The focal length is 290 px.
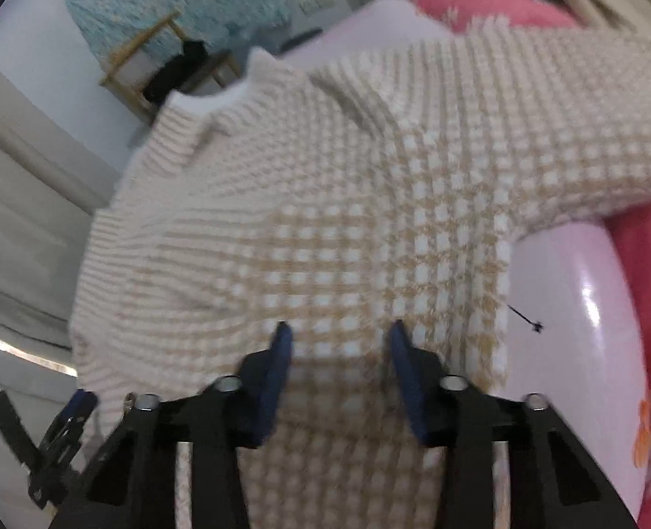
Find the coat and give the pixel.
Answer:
(336, 211)

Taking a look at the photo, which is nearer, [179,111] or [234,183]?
[234,183]

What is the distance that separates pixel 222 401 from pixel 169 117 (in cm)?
40.3

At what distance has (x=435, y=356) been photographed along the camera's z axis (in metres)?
0.08

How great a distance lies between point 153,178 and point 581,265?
1.341 feet

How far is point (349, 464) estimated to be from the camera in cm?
9.9

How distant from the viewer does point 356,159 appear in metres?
0.16

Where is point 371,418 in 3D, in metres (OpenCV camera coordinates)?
(0.018, 0.063, 0.105)

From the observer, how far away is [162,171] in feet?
0.95

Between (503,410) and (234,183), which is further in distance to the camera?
(234,183)

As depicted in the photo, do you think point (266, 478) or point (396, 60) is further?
point (396, 60)

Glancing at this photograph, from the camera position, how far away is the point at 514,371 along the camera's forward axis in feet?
0.31

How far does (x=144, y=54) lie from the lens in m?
1.00

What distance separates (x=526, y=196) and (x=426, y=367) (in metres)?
0.09

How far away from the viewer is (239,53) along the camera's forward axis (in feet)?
3.65

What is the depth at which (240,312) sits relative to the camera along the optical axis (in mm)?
147

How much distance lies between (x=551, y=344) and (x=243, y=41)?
5.263 ft

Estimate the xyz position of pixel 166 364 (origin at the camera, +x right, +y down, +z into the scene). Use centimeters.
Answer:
(-10.4, 6.4, 15.7)
